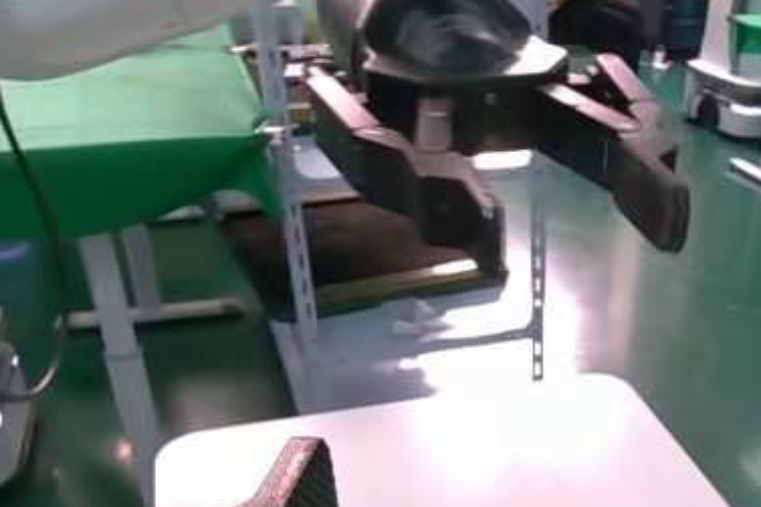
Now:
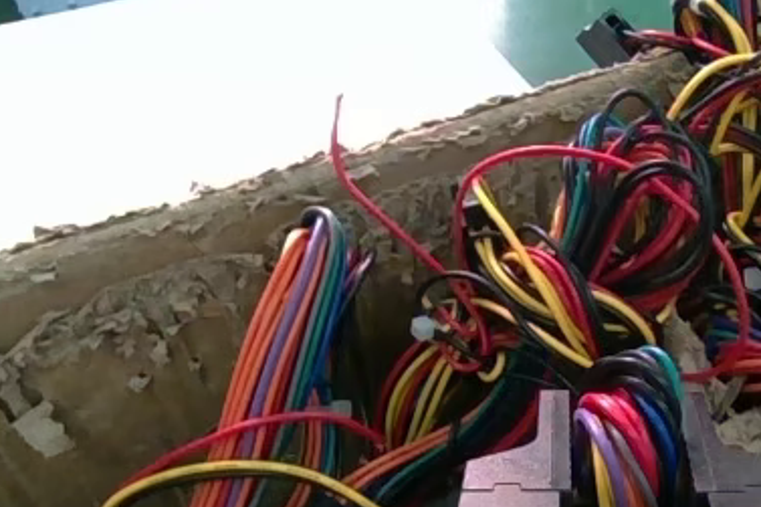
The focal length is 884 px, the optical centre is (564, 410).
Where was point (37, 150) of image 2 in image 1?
out of view
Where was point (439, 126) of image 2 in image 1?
out of view
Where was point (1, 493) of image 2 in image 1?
out of view
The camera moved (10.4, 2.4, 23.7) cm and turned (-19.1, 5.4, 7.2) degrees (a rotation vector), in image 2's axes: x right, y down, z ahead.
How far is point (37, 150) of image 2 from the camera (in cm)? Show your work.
In image 1: out of view, so can't triangulate
Depth by eye ≈ 62.8 cm
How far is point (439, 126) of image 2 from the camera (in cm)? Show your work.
In image 1: out of view, so can't triangulate
Depth by eye ≈ 21.9 cm
